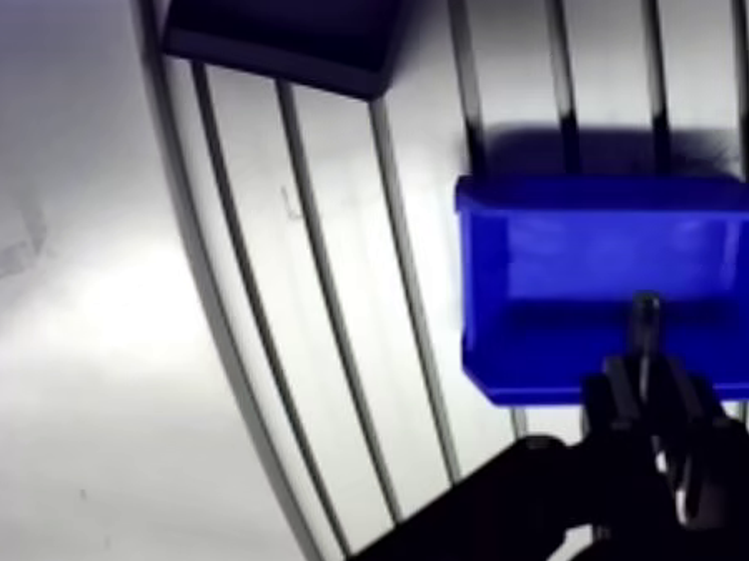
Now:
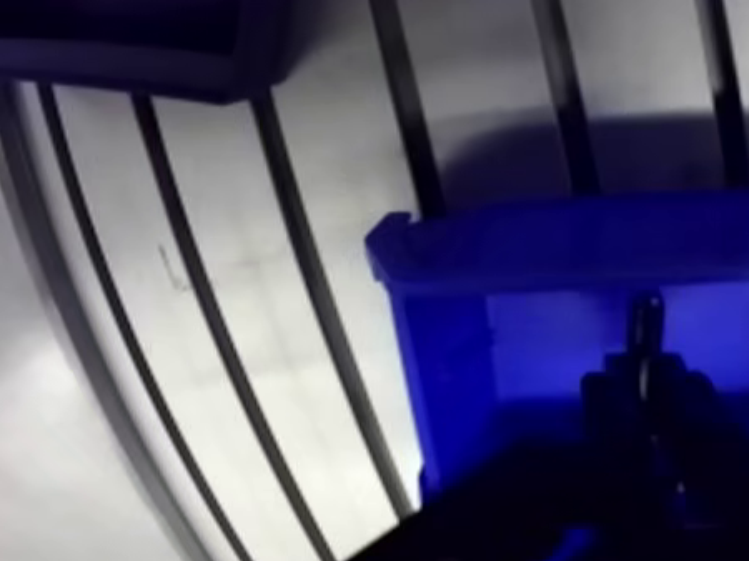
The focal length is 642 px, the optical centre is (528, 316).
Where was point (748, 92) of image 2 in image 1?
[673, 117]
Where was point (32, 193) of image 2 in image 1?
[173, 143]
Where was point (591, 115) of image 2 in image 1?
[580, 125]
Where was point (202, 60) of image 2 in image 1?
[355, 71]
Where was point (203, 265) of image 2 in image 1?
[316, 202]
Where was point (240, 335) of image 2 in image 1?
[335, 252]
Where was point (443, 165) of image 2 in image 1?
[488, 151]
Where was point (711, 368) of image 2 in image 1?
[643, 285]
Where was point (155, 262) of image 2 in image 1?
[276, 198]
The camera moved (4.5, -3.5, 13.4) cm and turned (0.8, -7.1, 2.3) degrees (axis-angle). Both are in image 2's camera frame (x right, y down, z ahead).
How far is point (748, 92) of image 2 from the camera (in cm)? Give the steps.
Match in image 1: (673, 117)
Lens distortion: too large to triangulate
Depth ≈ 18.6 cm
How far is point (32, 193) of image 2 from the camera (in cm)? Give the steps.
Match in image 1: (173, 143)
Lens distortion: too large to triangulate
Depth ≈ 21.1 cm
